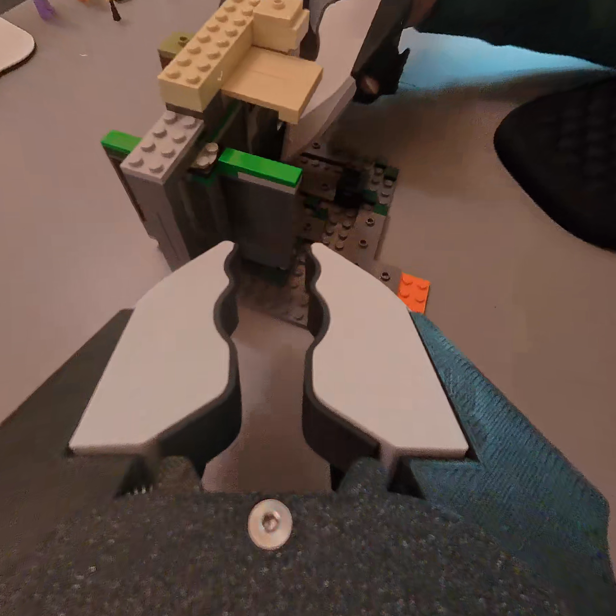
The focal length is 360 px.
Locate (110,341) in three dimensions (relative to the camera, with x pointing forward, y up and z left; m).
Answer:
(0.080, -0.007, 0.045)

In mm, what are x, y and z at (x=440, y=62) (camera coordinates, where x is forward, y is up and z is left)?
(294, 205, -108)

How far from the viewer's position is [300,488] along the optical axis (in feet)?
0.522

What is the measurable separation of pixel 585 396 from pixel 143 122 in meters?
0.305

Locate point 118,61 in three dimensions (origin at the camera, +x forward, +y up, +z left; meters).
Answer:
(0.263, 0.200, 0.154)

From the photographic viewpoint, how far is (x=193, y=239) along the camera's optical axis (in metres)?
0.155

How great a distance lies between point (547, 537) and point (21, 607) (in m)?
0.069

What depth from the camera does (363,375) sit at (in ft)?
0.259

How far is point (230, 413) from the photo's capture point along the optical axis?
7.5 cm

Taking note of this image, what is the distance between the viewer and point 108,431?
63 millimetres

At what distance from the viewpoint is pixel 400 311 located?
9.7 cm

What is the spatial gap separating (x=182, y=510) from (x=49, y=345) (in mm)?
162

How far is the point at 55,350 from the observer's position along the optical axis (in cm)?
17.0

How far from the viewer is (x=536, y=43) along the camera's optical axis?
25.0cm

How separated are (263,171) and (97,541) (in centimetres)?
11.7

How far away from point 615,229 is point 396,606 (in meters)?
0.249

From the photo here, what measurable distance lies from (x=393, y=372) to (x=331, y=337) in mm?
16

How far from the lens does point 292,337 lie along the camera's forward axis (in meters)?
0.185
